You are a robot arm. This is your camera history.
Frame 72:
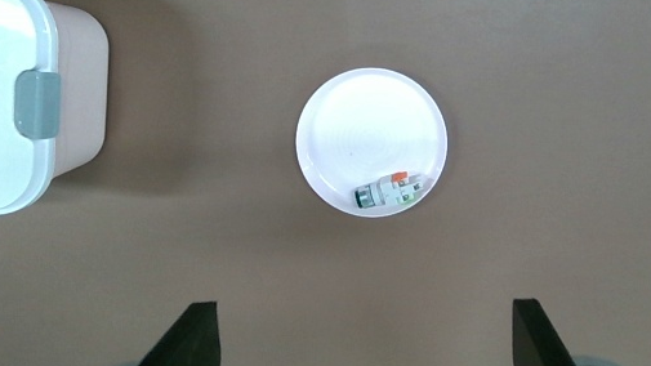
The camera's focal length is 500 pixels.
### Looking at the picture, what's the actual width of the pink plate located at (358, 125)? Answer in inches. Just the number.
7.4

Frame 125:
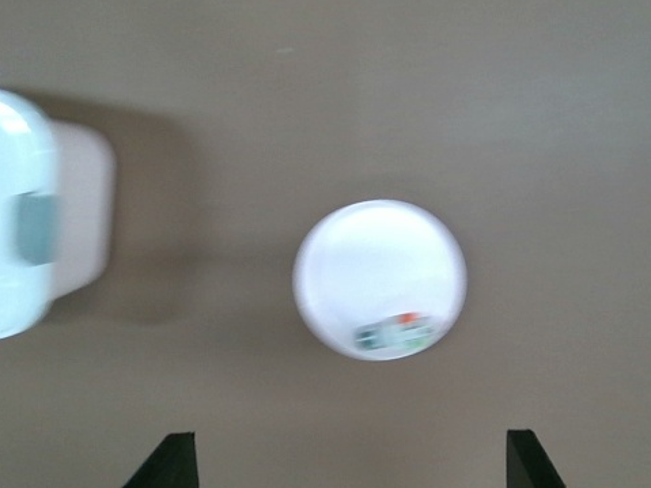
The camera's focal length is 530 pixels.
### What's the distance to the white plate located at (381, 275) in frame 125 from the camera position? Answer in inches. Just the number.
24.0

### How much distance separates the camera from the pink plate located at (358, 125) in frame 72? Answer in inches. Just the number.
24.3

